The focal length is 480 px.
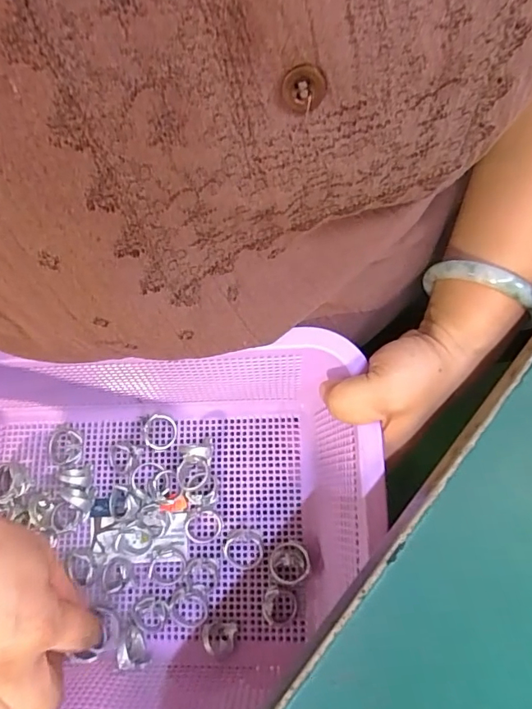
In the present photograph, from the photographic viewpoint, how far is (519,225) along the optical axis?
24.9 cm

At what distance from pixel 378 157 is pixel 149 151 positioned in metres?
0.077

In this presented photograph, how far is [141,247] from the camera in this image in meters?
0.157

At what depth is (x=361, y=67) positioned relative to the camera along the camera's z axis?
0.134 meters

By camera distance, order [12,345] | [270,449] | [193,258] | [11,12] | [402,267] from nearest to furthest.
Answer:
[11,12]
[193,258]
[12,345]
[402,267]
[270,449]

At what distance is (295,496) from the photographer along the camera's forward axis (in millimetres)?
325

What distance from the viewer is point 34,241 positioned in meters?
0.147

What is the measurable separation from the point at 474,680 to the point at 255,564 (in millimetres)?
160

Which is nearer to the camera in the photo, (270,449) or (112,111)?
(112,111)

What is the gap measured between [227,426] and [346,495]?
10.7 centimetres

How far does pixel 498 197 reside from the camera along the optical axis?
10.01 inches

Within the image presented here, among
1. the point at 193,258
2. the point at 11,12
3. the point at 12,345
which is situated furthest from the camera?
the point at 12,345

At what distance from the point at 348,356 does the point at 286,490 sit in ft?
0.373

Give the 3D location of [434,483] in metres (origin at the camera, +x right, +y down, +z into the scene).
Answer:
(0.071, 0.055, 0.201)

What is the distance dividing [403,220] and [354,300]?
5.6cm

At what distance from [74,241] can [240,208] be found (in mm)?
54

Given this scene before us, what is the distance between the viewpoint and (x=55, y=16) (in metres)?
0.112

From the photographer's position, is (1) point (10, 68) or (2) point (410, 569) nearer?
(1) point (10, 68)

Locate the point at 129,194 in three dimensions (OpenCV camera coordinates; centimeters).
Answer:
(-4.0, -4.7, 14.0)

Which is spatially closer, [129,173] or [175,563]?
[129,173]

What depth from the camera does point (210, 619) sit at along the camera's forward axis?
1.002 ft

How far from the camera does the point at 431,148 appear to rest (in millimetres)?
171

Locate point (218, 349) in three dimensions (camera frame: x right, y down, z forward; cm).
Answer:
(-2.1, -0.2, 21.3)
